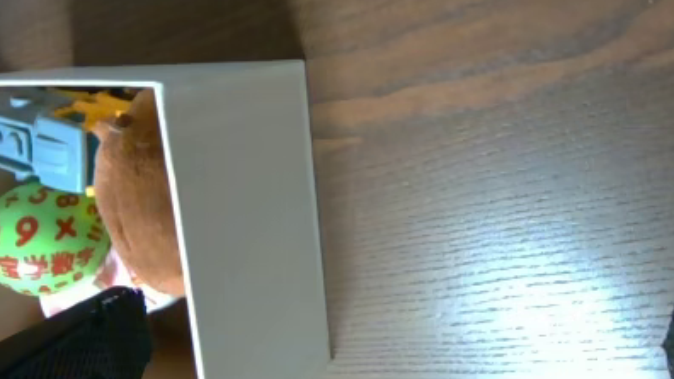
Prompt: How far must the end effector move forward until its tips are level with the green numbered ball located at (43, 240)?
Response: It's 16.8 cm.

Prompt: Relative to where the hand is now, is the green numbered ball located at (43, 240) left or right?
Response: Pretty sure it's left.

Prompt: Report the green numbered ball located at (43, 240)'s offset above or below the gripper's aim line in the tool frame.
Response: The gripper should go 10.0 cm down.

